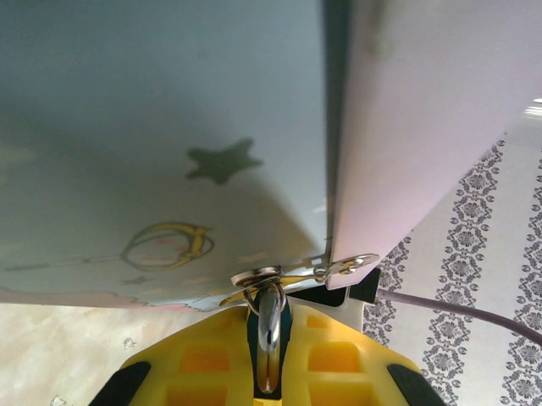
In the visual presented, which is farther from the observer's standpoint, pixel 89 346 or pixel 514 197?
pixel 514 197

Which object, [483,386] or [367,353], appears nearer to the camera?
[367,353]

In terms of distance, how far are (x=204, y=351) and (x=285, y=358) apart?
18 millimetres

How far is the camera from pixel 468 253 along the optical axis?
646mm

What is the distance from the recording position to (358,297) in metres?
0.21

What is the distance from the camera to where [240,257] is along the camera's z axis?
0.07 meters

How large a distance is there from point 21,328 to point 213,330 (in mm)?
105

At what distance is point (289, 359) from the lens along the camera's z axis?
67 mm

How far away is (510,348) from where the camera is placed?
599mm

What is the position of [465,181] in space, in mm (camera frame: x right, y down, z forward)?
(408, -50, 674)

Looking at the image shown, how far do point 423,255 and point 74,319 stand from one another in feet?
2.13

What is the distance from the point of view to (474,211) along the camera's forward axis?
659 millimetres

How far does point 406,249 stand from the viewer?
2.204ft

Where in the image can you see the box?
[169,101]

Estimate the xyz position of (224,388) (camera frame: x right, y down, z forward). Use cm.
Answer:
(-0.7, 3.2, 5.7)

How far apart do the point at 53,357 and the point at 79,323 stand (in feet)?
0.06

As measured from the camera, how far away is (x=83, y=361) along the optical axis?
0.17 meters

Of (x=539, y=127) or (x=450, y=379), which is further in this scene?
(x=539, y=127)
